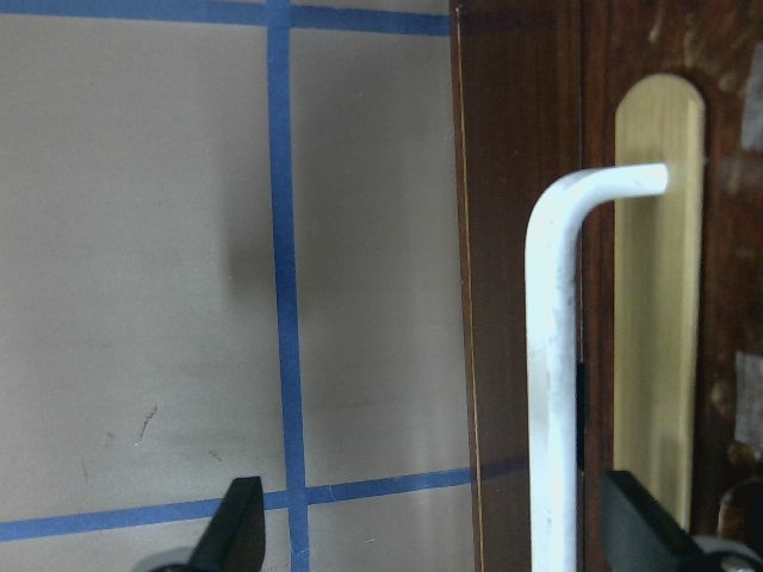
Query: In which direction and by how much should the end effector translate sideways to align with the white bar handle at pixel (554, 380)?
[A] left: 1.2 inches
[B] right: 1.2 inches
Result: B
